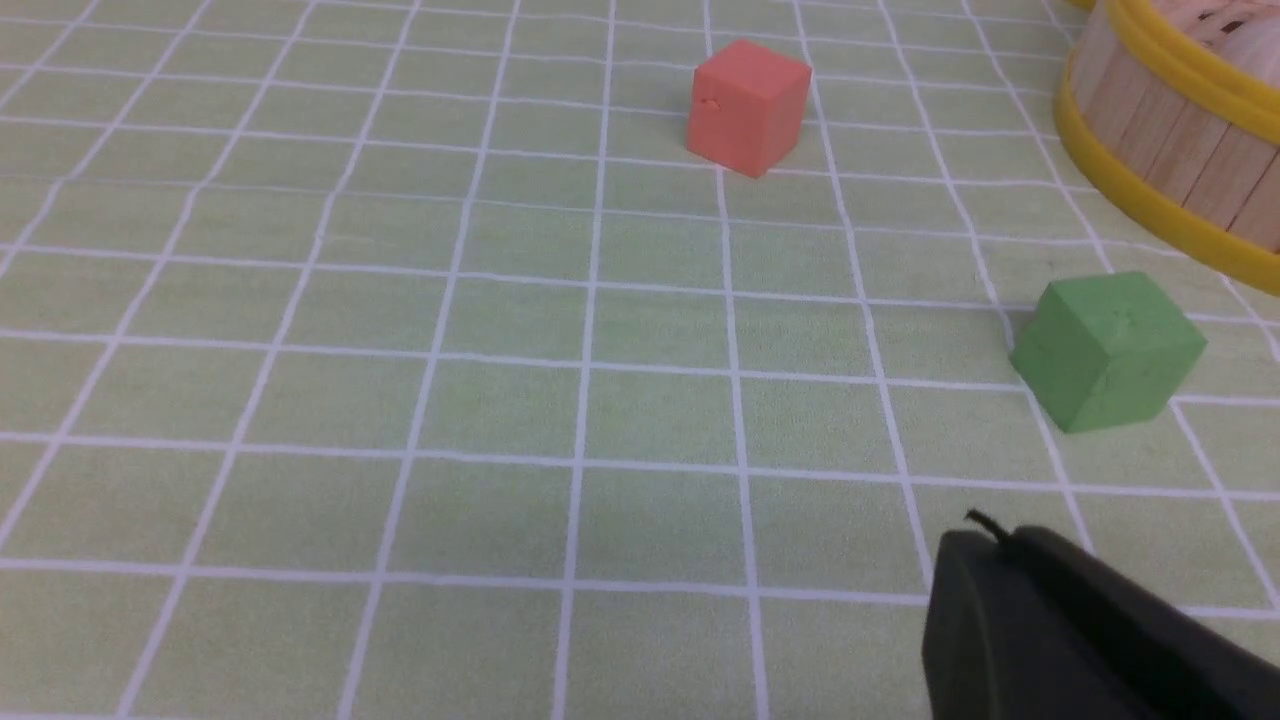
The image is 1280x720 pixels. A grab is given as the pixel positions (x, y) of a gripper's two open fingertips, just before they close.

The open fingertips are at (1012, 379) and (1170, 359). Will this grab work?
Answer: Yes

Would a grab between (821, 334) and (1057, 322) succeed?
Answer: No

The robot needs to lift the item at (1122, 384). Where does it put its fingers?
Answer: [[1030, 297], [1151, 458]]

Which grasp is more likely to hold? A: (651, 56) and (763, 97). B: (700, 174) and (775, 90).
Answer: B

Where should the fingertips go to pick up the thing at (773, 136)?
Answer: [[684, 106], [803, 156]]

